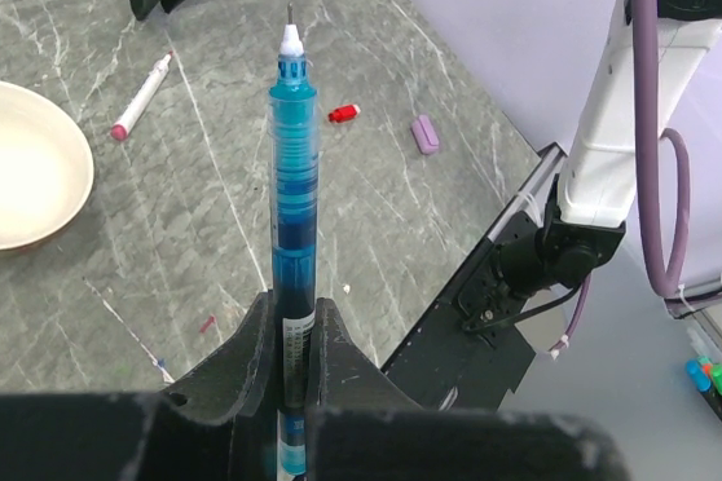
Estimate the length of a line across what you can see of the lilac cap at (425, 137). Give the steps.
True size ≈ 4.5 cm
Edge pixels: (417, 119), (433, 153)
Size in the image = √((433 - 417)² + (153 - 119)²) = 38 px
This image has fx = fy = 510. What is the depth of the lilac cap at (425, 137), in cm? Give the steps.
Depth = focal length · true size / size in the image = 510 · 4.5 / 38 = 60.4 cm
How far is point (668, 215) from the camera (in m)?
0.720
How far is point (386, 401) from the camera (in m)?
0.077
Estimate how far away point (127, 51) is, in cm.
44.9
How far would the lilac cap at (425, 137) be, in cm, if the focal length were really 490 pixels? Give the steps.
Depth = focal length · true size / size in the image = 490 · 4.5 / 38 = 58.0 cm
